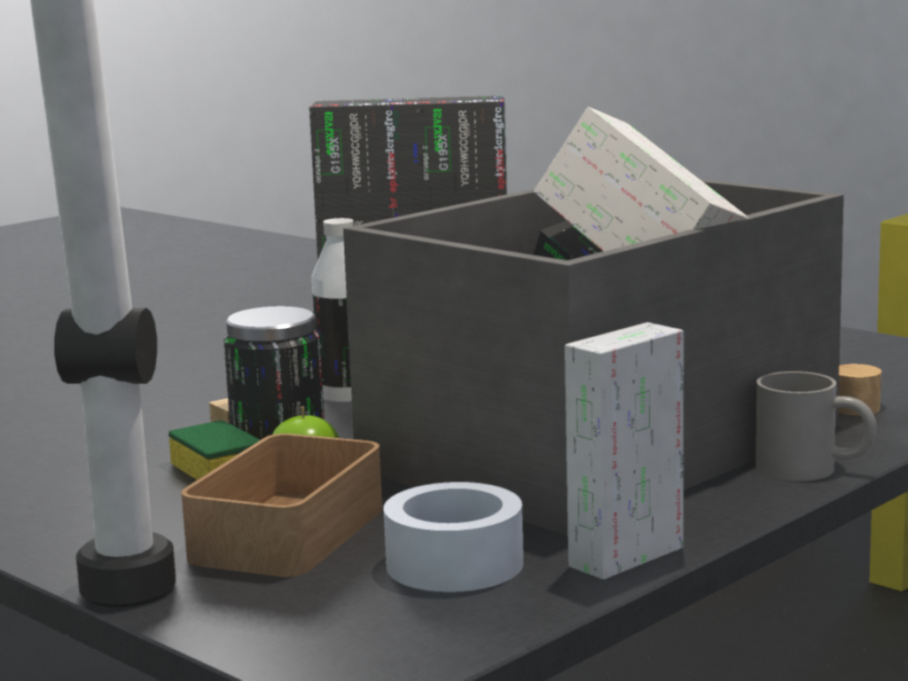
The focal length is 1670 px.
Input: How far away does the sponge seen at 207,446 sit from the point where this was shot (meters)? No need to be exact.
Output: 1.5
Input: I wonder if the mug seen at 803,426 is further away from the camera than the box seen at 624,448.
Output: Yes.
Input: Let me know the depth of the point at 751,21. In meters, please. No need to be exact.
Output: 4.7
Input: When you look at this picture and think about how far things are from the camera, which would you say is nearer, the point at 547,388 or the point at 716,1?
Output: point at 547,388
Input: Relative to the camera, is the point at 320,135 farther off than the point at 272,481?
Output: Yes.
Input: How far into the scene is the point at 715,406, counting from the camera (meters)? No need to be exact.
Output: 1.4
